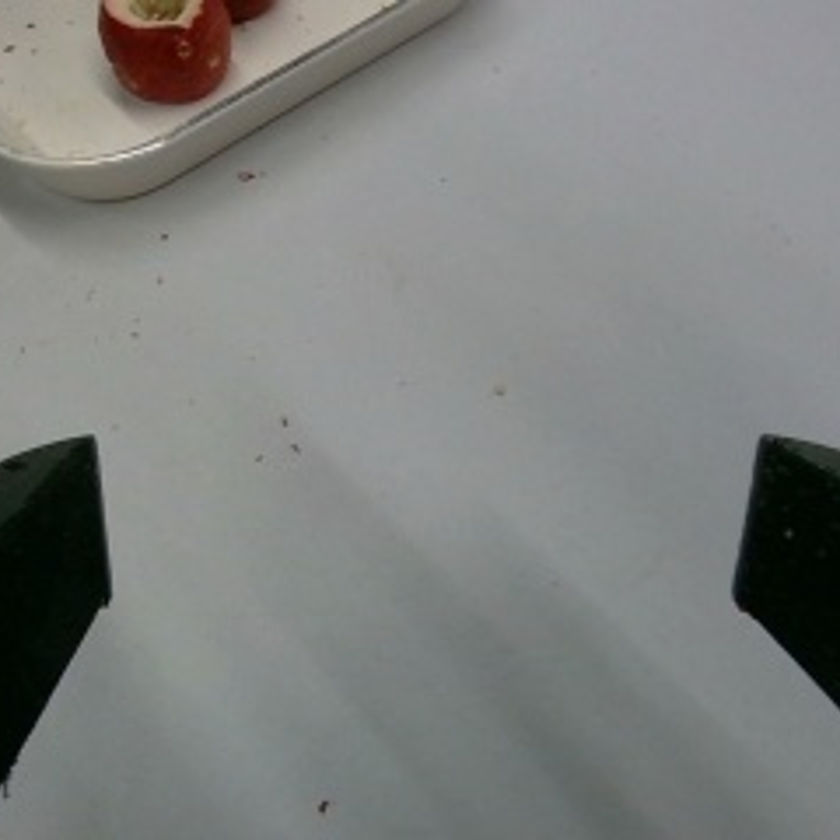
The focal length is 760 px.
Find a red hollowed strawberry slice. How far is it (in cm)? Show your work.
Location: (166, 36)
Opposite edges: (106, 52), (229, 52)
Size in pixels = 229 − 106 = 123 px
True size ≈ 2.8 cm
Depth = focal length × true size ÷ size in pixels = 760 × 2.8 ÷ 123 = 17.3 cm
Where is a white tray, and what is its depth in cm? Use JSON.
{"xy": [5, 57], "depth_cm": 19.4}
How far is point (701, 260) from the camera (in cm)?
17.2
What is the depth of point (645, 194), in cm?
18.1
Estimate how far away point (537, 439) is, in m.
0.152
